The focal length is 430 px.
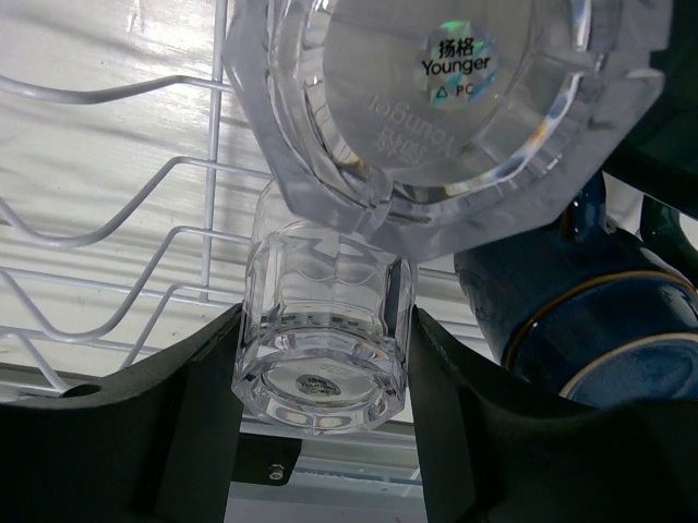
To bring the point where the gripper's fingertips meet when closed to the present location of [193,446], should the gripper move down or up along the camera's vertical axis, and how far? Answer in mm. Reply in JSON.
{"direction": "down", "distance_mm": 21}

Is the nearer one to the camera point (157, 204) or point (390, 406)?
point (390, 406)

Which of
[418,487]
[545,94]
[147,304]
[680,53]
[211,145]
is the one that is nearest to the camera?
[545,94]

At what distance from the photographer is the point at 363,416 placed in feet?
0.414

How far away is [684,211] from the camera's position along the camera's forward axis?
0.381 ft

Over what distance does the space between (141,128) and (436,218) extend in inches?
6.01

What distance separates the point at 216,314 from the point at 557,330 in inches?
7.16

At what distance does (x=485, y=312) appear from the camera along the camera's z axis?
15.5 cm

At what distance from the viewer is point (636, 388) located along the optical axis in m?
0.124

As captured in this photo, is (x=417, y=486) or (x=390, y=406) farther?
(x=417, y=486)

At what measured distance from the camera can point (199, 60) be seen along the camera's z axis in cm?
16.2

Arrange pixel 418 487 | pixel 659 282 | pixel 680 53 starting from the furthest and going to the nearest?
pixel 418 487
pixel 659 282
pixel 680 53

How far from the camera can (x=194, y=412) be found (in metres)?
0.090

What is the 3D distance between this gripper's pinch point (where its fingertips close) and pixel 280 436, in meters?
0.201

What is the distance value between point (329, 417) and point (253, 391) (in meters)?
0.024

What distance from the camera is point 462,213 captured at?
7.4cm

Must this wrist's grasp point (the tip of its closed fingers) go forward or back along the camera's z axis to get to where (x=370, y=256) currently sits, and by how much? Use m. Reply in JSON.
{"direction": "back", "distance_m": 0.020}

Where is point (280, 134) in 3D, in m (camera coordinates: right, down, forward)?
(-0.010, -0.020, 0.065)

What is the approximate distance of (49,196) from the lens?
0.196m

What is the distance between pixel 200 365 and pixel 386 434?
0.260 metres

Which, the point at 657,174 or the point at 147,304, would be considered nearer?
the point at 657,174

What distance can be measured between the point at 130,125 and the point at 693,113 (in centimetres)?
18.8

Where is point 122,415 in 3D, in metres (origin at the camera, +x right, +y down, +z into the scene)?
(-0.033, 0.022, 0.062)

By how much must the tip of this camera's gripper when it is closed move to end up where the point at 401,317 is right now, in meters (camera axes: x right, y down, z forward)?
(0.023, -0.001, -0.019)

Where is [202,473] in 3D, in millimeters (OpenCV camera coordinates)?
(-33, 47, 95)

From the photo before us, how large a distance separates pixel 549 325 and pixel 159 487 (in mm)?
107

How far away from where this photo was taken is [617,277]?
121mm
